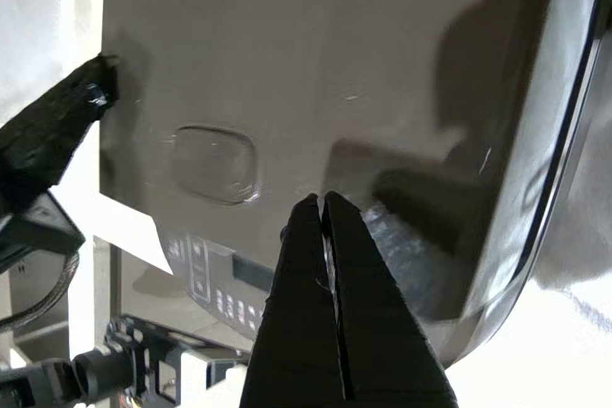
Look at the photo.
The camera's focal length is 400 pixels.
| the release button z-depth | 9 in |
